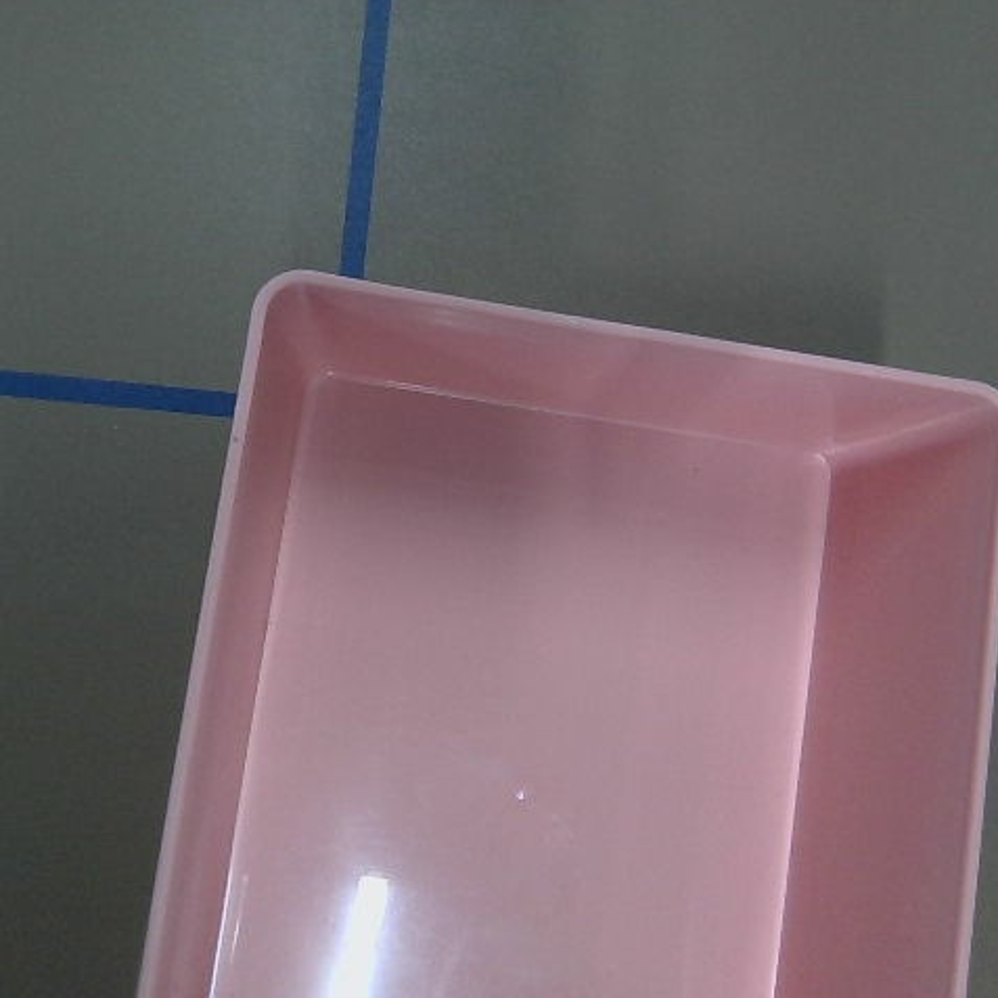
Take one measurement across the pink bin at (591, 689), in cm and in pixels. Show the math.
True size ≈ 24.9 cm
Opposite edges: (199, 630), (987, 751)
Apparent size = √((987 - 199)² + (751 - 630)²) = 797 px
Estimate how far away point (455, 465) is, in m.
0.393
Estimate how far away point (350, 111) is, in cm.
40.5
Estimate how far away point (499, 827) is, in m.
0.384
